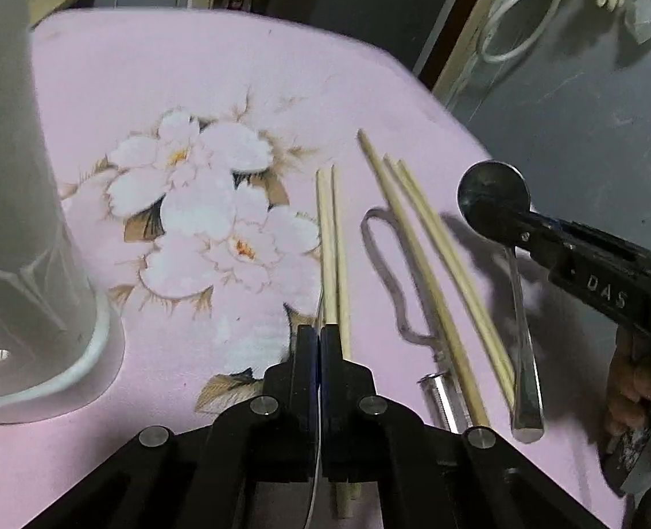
Which is the more distant of the metal peeler seen at [450, 403] and the dark cabinet seen at [357, 2]?

The dark cabinet.

what is distance of the spoon seen at [520, 318] to the camera
(Unit: centimetres)

17.2 cm.

Give me the direct distance from the metal peeler seen at [450, 403] to the spoon seen at [520, 318]. (Unit: centimetres)

6.6 cm.

Which sits further from the lens, the surface at [228, 345] or the surface at [310, 236]?

The surface at [310, 236].

How far is the surface at [364, 4] from me, looking through this camera (centimetres)?

91.7 cm.

Is the surface at [138, 396] further back in the scene than the surface at [73, 275]?

Yes.

quick check: the surface at [82, 75] or the surface at [116, 334] closer to cam?

The surface at [116, 334].

